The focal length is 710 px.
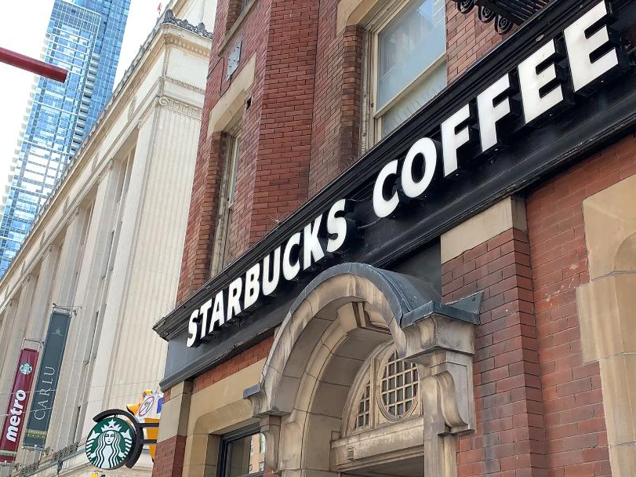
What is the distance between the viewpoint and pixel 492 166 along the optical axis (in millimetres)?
5402

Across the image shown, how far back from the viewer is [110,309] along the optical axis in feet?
77.3

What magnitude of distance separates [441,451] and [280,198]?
5158 millimetres

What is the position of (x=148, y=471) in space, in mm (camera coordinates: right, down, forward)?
(-4543, 6248, 19348)

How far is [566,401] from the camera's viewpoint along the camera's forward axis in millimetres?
4434

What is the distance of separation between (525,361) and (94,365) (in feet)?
68.9

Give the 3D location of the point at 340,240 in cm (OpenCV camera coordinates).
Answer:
(23, 2, 705)

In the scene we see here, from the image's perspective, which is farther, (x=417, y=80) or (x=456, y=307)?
(x=417, y=80)

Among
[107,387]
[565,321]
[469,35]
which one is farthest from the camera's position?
[107,387]

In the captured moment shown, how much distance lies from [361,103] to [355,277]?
339cm

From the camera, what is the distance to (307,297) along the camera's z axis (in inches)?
266

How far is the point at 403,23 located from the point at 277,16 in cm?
288

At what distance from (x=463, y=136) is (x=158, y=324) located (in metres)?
7.53

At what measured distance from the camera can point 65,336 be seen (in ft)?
93.3

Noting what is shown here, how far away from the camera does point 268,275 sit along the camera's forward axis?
8.30 m

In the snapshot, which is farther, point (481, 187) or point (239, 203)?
point (239, 203)

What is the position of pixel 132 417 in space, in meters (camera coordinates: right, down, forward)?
(-3.02, 2.92, 11.76)

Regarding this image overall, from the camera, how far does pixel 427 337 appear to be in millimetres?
4982

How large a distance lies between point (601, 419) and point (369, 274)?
7.30ft

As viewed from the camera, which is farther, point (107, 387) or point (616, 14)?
point (107, 387)

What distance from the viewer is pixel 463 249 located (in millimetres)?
5552

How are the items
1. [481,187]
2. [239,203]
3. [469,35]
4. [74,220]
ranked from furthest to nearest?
[74,220] → [239,203] → [469,35] → [481,187]

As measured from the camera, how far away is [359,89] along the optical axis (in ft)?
29.1
